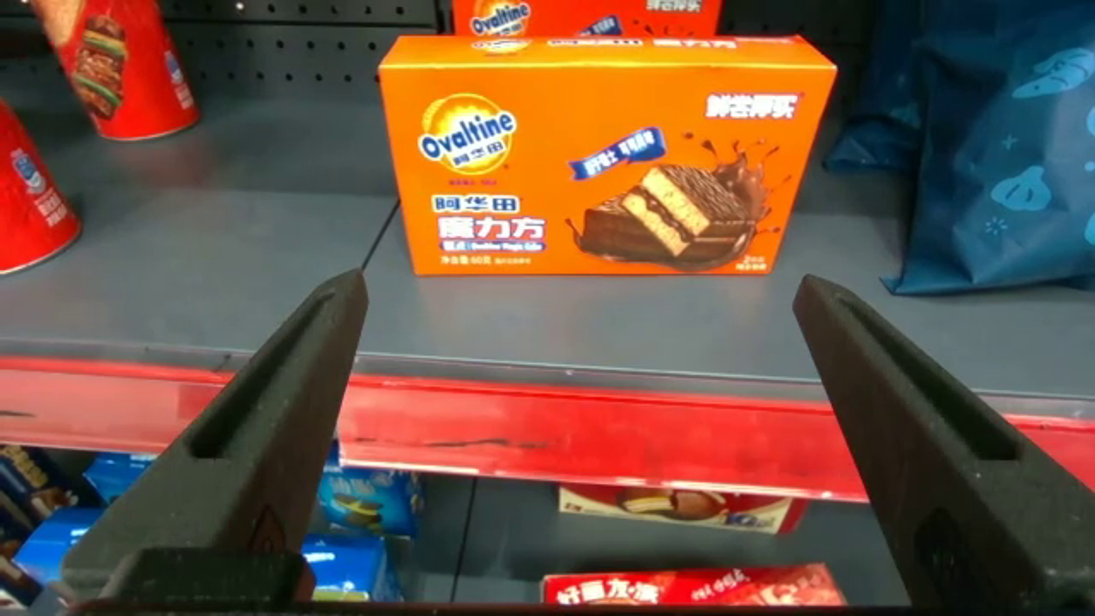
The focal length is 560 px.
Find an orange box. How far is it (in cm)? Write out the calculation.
Position in the image: (599, 154)
Endpoints: (392, 155), (806, 155)
Size in the image = 806 - 392 = 414 px
Real size: about 18.6 cm
Depth = focal length * real size / size in the image = 560 * 18.6 / 414 = 25.2 cm
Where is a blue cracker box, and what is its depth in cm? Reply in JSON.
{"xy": [348, 558], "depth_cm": 48.8}
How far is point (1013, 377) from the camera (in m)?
0.233
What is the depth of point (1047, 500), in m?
0.071
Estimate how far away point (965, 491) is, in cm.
7.4
